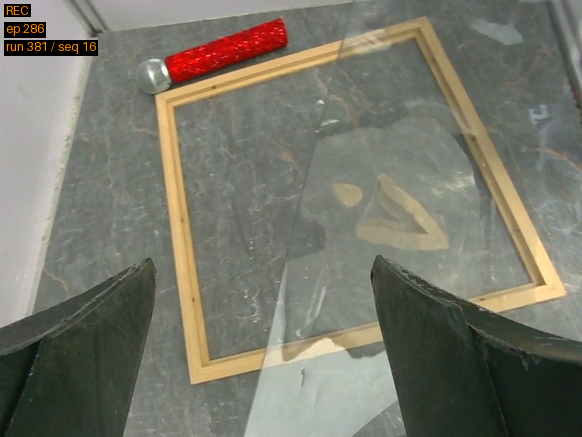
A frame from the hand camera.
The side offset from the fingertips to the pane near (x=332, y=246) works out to 79 millimetres to the right.
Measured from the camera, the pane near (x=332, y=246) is 479 millimetres away.
